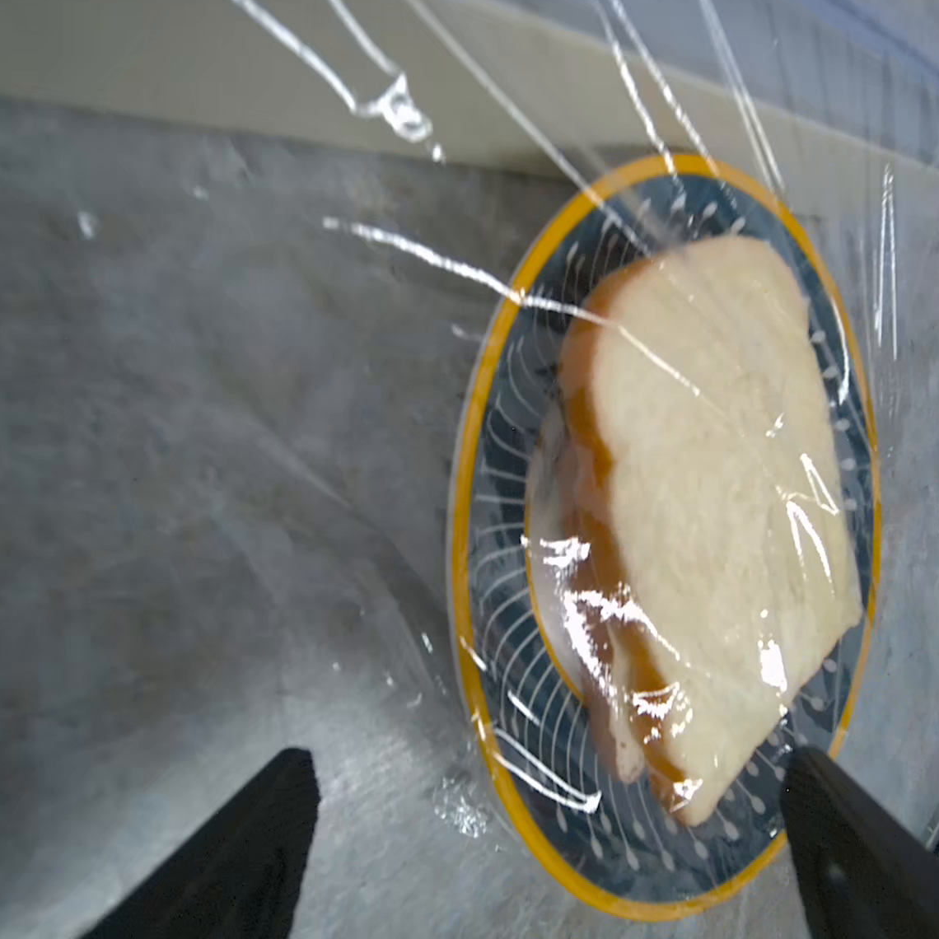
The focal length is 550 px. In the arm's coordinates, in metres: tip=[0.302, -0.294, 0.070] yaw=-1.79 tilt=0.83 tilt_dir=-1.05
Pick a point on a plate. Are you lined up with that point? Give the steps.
Plate: at (644, 868)
Spot straight below the gripper: (489, 726)
Gap right in the picture ≈ 0.048 m
Gap up in the picture ≈ -0.047 m
Picture right, in the arm's axes = (cos(yaw), sin(yaw)) = (cos(-1.79), sin(-1.79)) = (-0.217, -0.976)
Picture up, in the arm's axes = (-sin(yaw), cos(yaw)) = (0.976, -0.217)
Move = gap right × picture right + gap up × picture up = 0.048 × (-0.217, -0.976) + (-0.047) × (0.976, -0.217) = (-0.056, -0.037) m
Goal = tip + move = (0.302, -0.294) + (-0.056, -0.037) = (0.246, -0.331) m
Distance to move = √((-0.056)² + (-0.037)²) = 0.067 m
Lined up (within 0.02 m)? 0.067 ≥ 0.02, so no
